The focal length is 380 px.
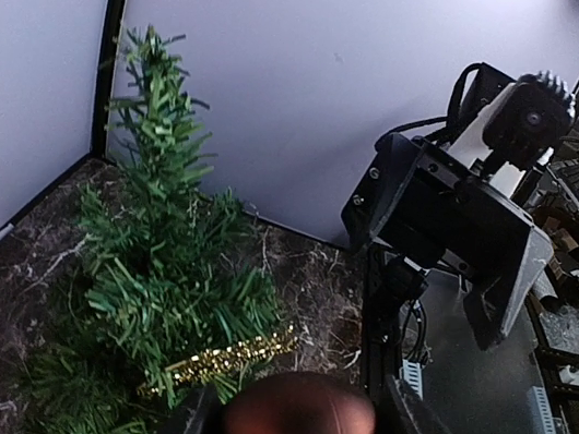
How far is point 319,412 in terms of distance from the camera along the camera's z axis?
70 millimetres

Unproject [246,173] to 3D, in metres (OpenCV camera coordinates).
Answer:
(-0.102, -0.102, 0.881)

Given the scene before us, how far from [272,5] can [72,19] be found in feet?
1.315

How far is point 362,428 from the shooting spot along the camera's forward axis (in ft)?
0.231

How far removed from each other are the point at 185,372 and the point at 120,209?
0.656m

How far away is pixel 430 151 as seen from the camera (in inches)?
8.93

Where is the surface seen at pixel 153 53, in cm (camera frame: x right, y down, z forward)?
(-4.6, -5.4, 11.2)

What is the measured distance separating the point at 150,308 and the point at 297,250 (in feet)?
2.242

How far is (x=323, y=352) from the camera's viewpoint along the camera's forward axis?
627mm

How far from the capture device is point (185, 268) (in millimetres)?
173

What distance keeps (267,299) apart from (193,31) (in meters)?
0.705

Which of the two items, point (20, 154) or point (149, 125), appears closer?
point (149, 125)

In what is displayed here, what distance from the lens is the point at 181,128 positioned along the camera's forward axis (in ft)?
0.426

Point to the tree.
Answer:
(160, 266)

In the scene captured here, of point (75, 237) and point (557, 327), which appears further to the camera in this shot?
point (557, 327)

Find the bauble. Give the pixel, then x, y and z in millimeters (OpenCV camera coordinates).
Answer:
(299, 430), at (2, 43, 67)

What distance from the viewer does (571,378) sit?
0.717 metres

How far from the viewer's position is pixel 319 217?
3.004 ft

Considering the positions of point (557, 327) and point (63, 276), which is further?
point (557, 327)
